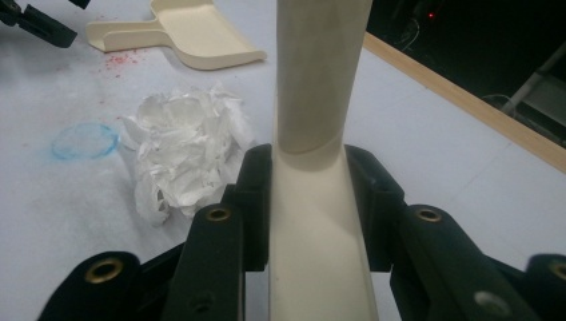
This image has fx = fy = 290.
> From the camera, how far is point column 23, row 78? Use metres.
0.280 m
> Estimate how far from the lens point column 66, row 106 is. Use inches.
10.4 in
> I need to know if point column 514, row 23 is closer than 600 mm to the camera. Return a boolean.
False
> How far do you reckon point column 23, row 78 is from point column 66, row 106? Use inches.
2.5 in
